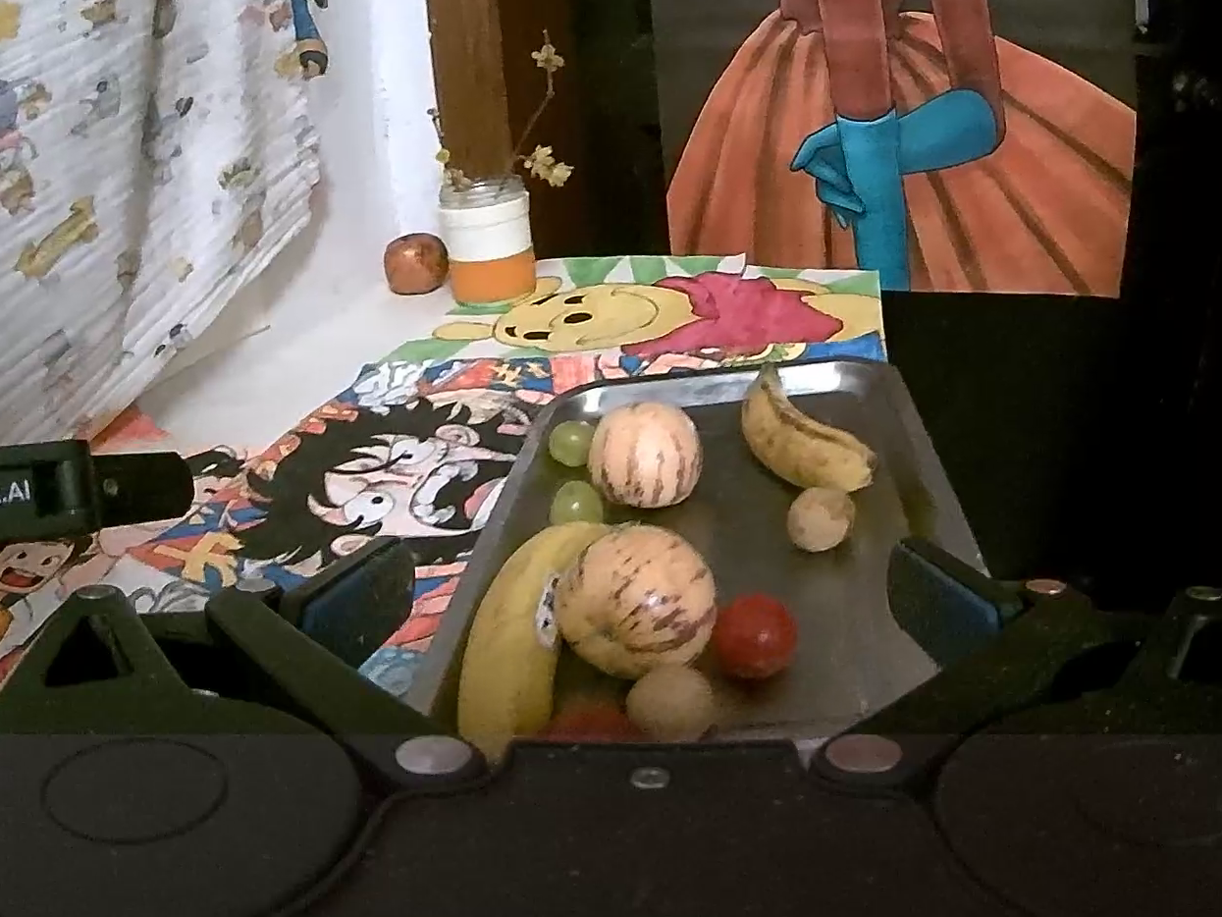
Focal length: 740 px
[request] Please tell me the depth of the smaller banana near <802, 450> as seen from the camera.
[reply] 33.0 centimeters
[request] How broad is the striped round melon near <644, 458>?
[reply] 5.1 centimeters
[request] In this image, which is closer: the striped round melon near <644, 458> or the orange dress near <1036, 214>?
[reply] the striped round melon
